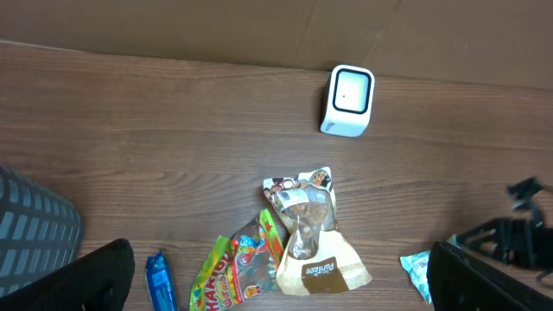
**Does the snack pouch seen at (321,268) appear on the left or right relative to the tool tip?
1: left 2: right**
2

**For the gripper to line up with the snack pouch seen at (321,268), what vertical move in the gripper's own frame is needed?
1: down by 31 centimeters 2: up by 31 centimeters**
1

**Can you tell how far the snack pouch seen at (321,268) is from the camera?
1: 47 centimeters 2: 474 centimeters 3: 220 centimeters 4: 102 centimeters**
1

